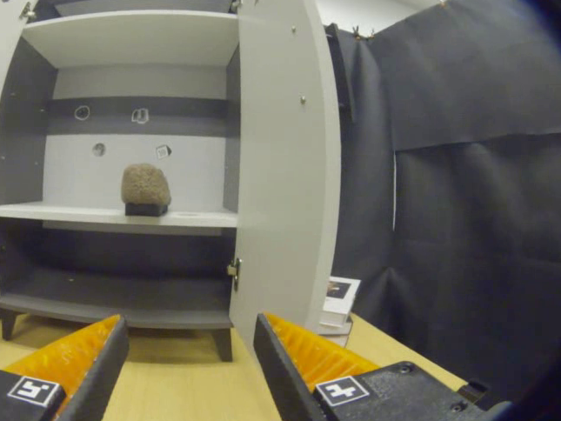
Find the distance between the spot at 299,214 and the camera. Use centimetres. 26.1 centimetres
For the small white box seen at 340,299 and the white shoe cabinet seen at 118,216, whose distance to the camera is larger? the small white box
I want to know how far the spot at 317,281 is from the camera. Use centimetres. 22.7 centimetres
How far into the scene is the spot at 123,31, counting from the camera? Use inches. 16.0 inches
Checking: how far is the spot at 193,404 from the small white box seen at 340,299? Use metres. 0.444 metres
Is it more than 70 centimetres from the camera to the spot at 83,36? no
